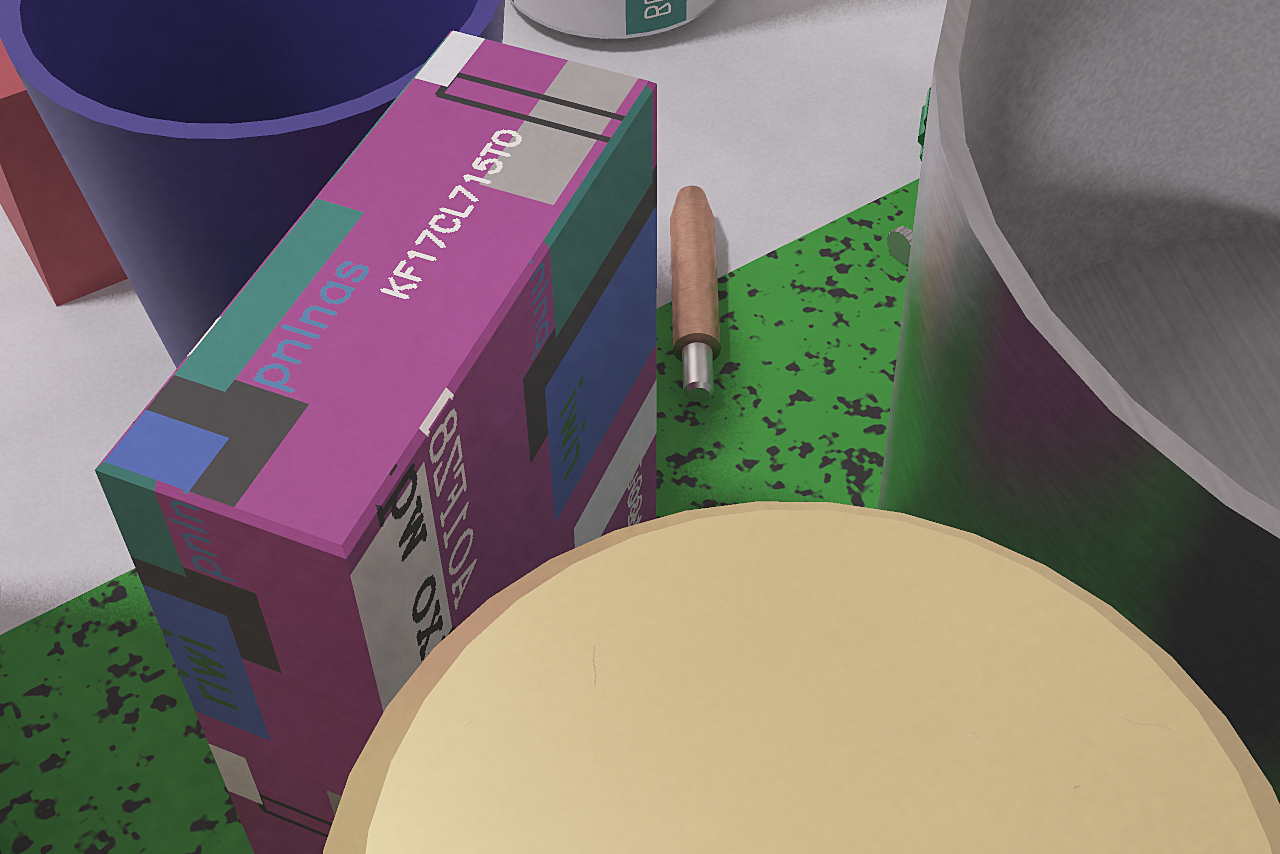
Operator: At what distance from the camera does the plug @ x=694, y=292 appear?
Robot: Roughly 29.9 cm.
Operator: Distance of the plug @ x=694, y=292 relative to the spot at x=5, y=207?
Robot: 13.8 cm or so.
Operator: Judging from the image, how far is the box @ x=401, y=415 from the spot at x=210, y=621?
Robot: They're about 3.4 cm apart.
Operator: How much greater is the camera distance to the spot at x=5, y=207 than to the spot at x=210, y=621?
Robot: Something like 14.4 cm.
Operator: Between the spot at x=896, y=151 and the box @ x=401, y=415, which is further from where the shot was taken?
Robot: The spot at x=896, y=151, I'd say.
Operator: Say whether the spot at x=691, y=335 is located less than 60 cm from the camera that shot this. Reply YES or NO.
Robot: YES
